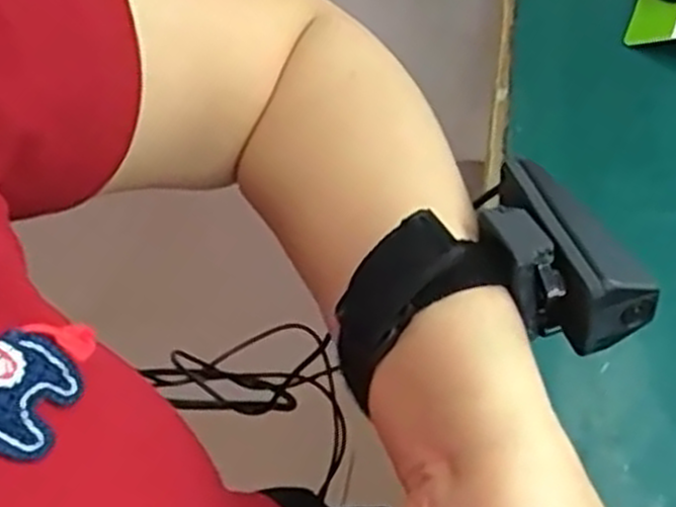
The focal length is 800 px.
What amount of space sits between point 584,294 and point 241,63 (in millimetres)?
151

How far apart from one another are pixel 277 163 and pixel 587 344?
5.31 inches

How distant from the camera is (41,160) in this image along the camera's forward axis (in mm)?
253

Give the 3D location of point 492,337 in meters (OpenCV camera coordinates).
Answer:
(0.046, 0.025, 0.232)

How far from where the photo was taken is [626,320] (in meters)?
0.245

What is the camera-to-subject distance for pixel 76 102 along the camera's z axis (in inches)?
9.80

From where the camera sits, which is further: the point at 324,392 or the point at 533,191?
the point at 324,392

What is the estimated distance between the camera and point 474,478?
0.205m

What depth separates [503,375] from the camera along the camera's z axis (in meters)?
0.221

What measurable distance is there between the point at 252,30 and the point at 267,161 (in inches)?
1.92

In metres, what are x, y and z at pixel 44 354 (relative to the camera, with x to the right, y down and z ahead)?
(-0.070, 0.025, 0.213)

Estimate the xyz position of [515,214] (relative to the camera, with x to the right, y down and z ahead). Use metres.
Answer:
(0.059, -0.013, 0.261)

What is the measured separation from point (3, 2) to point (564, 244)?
0.565ft

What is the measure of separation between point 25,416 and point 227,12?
166 mm

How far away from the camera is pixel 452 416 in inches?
8.72

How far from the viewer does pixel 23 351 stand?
21.1 cm

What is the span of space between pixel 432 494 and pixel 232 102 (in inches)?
6.37

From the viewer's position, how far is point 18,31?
9.27 inches

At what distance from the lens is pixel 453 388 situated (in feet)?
0.741
